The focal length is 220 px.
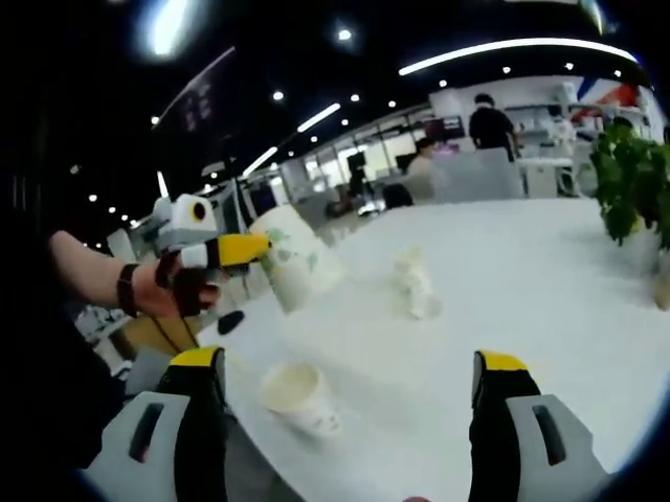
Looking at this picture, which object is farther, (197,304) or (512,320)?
(512,320)

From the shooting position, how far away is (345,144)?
5242 millimetres

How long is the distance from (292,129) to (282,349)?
5365 mm

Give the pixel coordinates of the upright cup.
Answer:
(300, 396)

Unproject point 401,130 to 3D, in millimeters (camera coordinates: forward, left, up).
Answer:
(4774, -1357, 3093)

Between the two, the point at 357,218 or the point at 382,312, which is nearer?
the point at 382,312

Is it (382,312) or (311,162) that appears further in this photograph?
(311,162)

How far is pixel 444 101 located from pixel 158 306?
5562 mm

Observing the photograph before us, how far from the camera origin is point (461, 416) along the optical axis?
0.179m

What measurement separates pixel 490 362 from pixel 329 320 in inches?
15.91

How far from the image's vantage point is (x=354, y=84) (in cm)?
332.1

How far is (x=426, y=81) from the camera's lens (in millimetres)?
3436

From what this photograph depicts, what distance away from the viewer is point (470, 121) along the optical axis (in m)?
1.825

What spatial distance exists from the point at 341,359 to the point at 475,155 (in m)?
1.095

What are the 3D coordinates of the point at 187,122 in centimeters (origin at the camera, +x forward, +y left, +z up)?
(55.7, 59.0, 49.2)

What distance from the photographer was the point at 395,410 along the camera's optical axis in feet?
0.731

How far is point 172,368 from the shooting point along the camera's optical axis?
6.4cm

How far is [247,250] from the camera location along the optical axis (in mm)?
176

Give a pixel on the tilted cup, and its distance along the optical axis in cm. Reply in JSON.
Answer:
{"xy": [295, 269], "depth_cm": 18.3}
